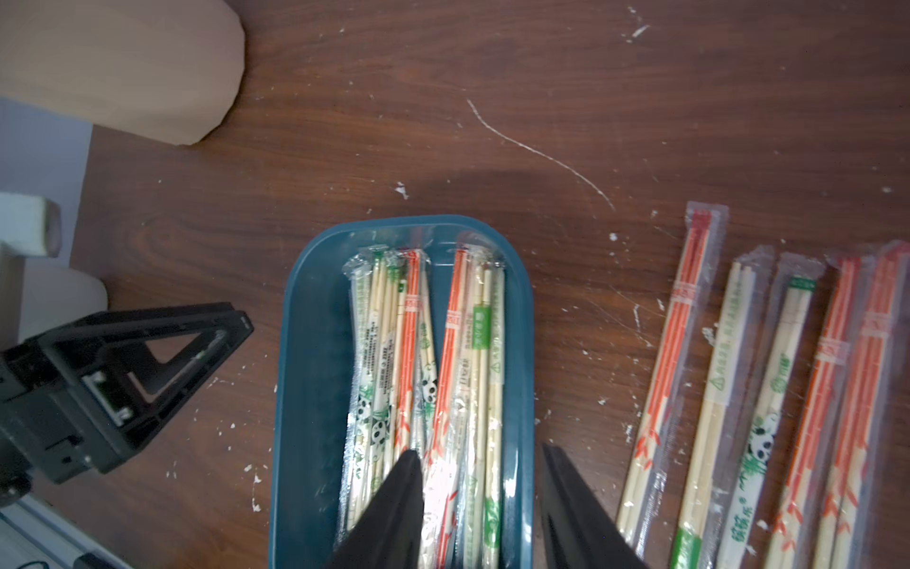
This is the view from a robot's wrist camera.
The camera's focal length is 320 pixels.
Is the storage box at x=315, y=394 less than 34 cm from the gripper's fingertips?
=> yes
From the tips of the fingers, how far is it to the paired disposable chopsticks at x=428, y=345? Use centimeters.
=> 15.7
